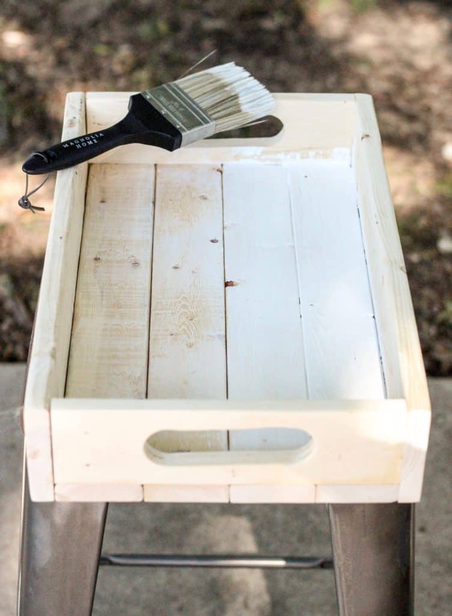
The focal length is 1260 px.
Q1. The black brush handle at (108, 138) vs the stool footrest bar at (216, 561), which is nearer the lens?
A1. the black brush handle

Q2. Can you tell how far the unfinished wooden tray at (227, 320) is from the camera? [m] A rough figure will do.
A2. 1.04 m

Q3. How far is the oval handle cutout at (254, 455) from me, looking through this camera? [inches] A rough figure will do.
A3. 37 in

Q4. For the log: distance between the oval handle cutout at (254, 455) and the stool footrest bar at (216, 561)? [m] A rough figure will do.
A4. 0.34 m

